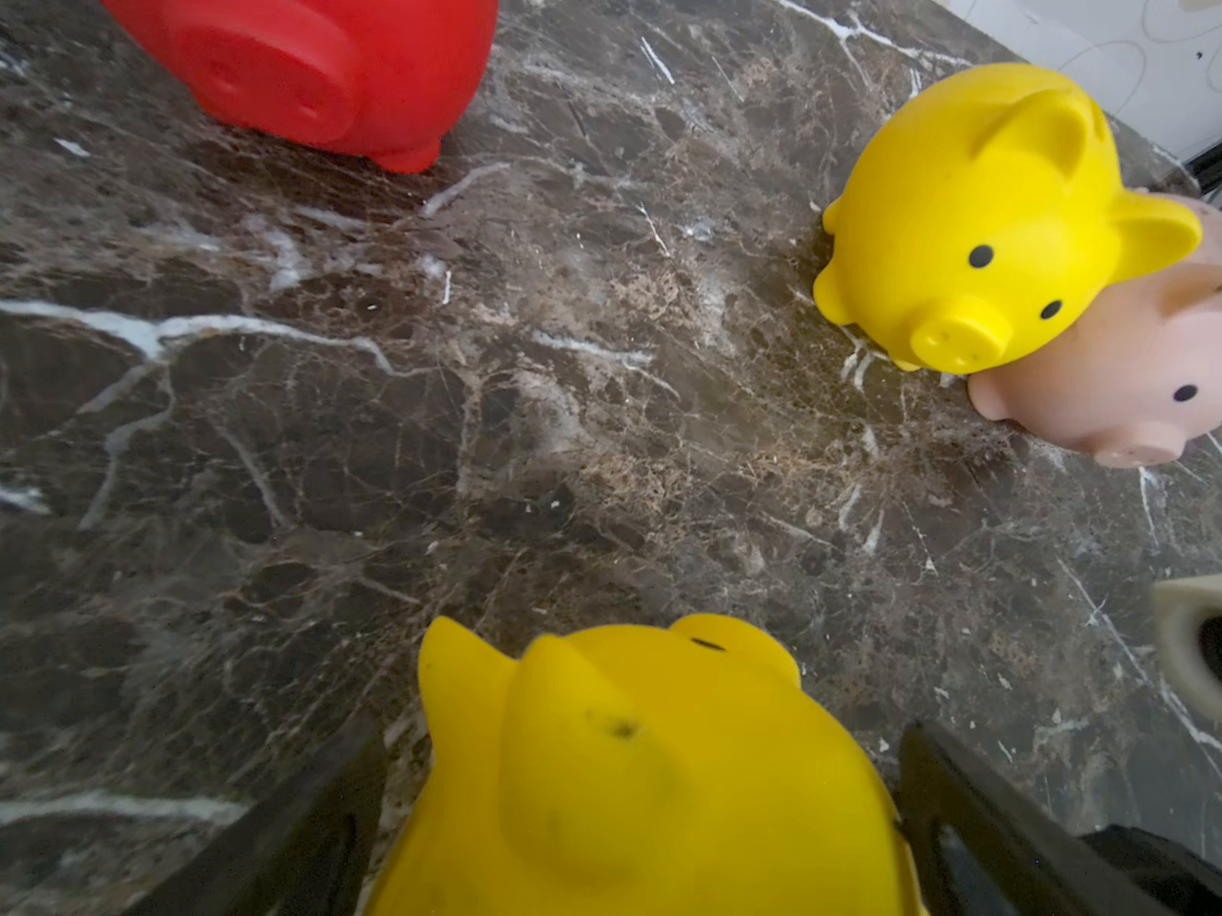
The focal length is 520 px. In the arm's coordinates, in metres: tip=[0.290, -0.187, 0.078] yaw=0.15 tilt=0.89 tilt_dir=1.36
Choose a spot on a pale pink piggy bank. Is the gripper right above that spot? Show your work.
Pale pink piggy bank: pixel (1184, 336)
Going straight down, the gripper lands at: (545, 714)
Offset right in the image ≈ 0.229 m
Offset up in the image ≈ 0.127 m
Image right, in the arm's axes = (cos(yaw), sin(yaw)) = (cos(0.15), sin(0.15)) = (0.989, 0.149)
Image up, in the arm's axes = (-sin(yaw), cos(yaw)) = (-0.149, 0.989)
Move = offset right × image right + offset up × image up = 0.229 × (0.989, 0.149) + 0.127 × (-0.149, 0.989) = (0.208, 0.160) m
Goal = tip + move = (0.290, -0.187) + (0.208, 0.160) = (0.498, -0.027) m
Length of the move = √(0.208² + 0.160²) = 0.262 m
Lined up (within 0.02 m)? 0.262 ≥ 0.02, so no
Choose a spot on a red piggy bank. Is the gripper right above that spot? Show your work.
Red piggy bank: pixel (346, 74)
Going straight down, the gripper lands at: (545, 714)
Offset right in the image ≈ -0.071 m
Offset up in the image ≈ 0.137 m
Image right, in the arm's axes = (cos(yaw), sin(yaw)) = (cos(0.15), sin(0.15)) = (0.989, 0.149)
Image up, in the arm's axes = (-sin(yaw), cos(yaw)) = (-0.149, 0.989)
Move = offset right × image right + offset up × image up = -0.071 × (0.989, 0.149) + 0.137 × (-0.149, 0.989) = (-0.091, 0.125) m
Goal = tip + move = (0.290, -0.187) + (-0.091, 0.125) = (0.199, -0.062) m
Length of the move = √((-0.091)² + 0.125²) = 0.155 m
Lined up (within 0.02 m)? 0.155 ≥ 0.02, so no
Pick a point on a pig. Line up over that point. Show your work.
Pig: pixel (984, 221)
Going straight down, the gripper lands at: (545, 714)
Offset right in the image ≈ 0.126 m
Offset up in the image ≈ 0.149 m
Image right, in the arm's axes = (cos(yaw), sin(yaw)) = (cos(0.15), sin(0.15)) = (0.989, 0.149)
Image up, in the arm's axes = (-sin(yaw), cos(yaw)) = (-0.149, 0.989)
Move = offset right × image right + offset up × image up = 0.126 × (0.989, 0.149) + 0.149 × (-0.149, 0.989) = (0.102, 0.166) m
Goal = tip + move = (0.290, -0.187) + (0.102, 0.166) = (0.392, -0.021) m
Length of the move = √(0.102² + 0.166²) = 0.195 m
Already lined up (within 0.02 m)? 0.195 ≥ 0.02, so no
